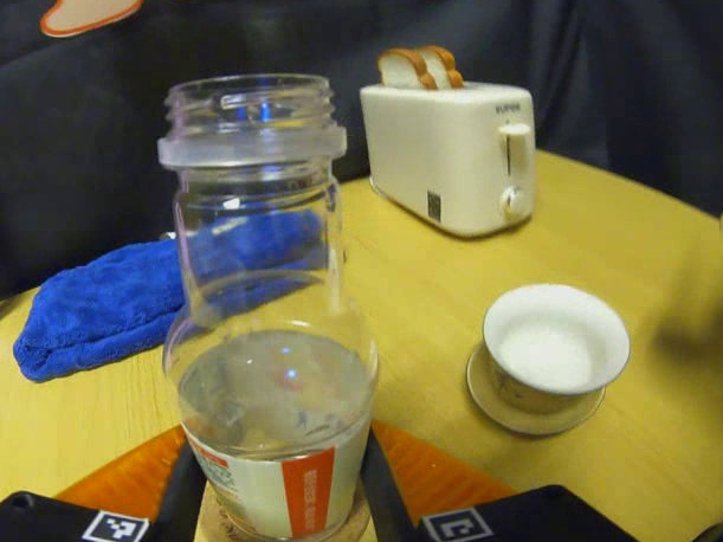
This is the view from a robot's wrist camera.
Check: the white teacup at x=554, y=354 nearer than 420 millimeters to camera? Yes
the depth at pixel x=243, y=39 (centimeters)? Approximately 35.9 centimeters
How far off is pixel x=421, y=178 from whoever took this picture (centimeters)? Approximately 37.4 centimeters
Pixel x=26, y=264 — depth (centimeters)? Approximately 34.5 centimeters
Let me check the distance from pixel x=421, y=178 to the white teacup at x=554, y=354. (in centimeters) Approximately 24.8 centimeters
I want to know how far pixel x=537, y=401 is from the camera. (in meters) Approximately 0.163 meters
